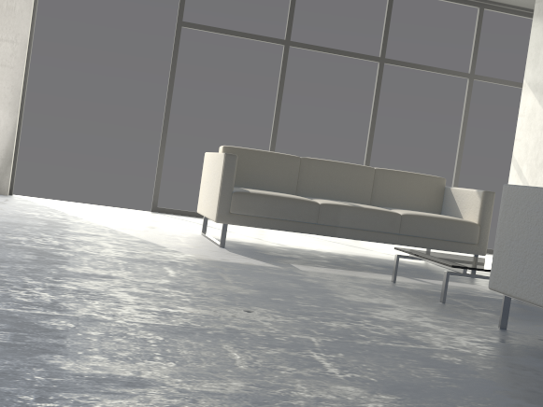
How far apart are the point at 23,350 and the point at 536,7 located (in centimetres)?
632

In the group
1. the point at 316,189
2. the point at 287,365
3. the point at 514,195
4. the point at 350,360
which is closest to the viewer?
the point at 287,365

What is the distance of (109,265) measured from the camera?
3671 millimetres

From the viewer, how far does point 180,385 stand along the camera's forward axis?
1.87 meters

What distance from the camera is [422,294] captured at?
4.22 metres

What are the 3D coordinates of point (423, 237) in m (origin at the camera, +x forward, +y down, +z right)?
(5.51, 0.23, 1.01)

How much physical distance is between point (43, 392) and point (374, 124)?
664cm

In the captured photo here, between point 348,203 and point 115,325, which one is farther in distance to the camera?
point 348,203

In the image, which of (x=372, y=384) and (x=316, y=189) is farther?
(x=316, y=189)

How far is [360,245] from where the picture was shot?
7032 millimetres

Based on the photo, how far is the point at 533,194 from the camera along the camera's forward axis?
3165 millimetres

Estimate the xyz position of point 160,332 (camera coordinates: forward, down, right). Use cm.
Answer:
(240, 38, -32)

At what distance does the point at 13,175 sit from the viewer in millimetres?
7252

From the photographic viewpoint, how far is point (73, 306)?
103 inches

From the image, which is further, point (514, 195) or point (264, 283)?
point (264, 283)

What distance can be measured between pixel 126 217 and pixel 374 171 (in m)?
2.02

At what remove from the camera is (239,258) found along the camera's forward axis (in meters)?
4.73

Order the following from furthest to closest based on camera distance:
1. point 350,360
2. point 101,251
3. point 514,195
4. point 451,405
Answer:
1. point 101,251
2. point 514,195
3. point 350,360
4. point 451,405

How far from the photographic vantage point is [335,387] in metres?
2.05

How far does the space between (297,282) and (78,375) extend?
2237mm

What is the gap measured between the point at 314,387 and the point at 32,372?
0.66 m

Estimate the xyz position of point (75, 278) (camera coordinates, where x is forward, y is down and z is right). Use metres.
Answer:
(3.17, 0.29, -0.75)

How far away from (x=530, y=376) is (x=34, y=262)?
79.3 inches
